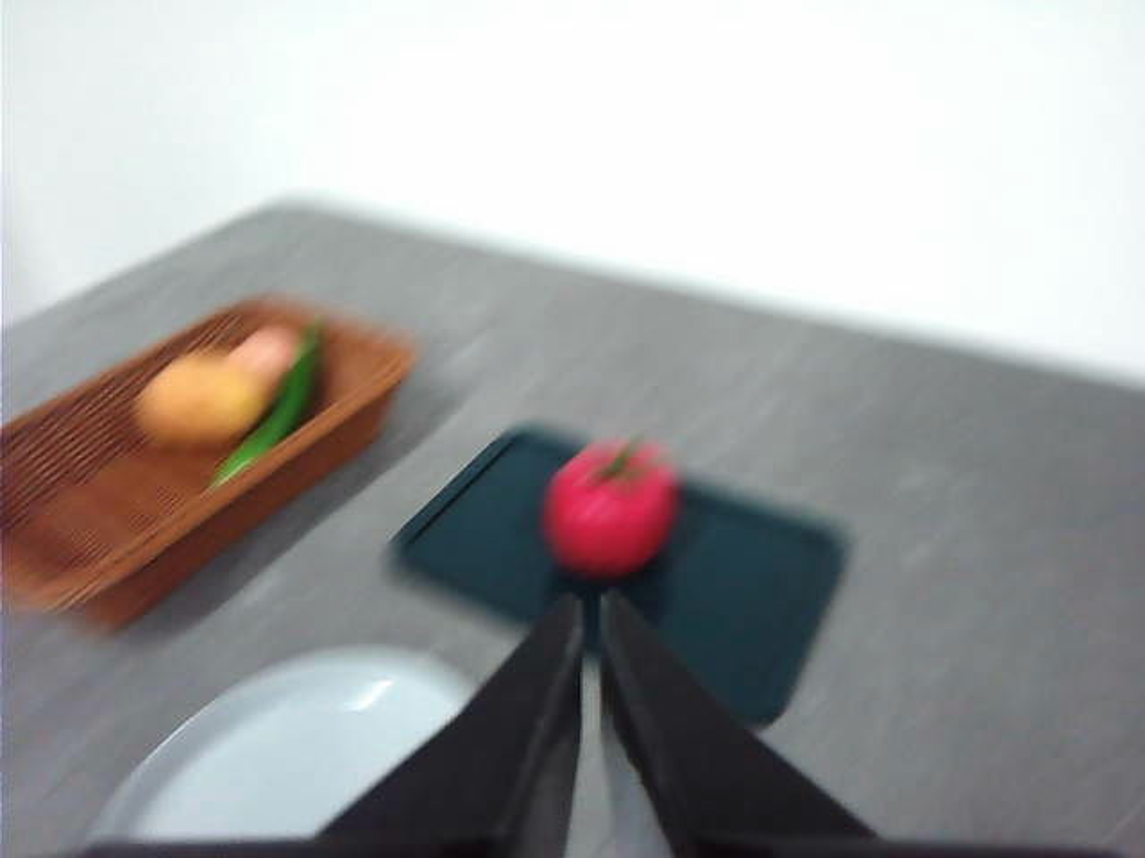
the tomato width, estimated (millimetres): 80
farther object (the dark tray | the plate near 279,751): dark tray
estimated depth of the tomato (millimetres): 471
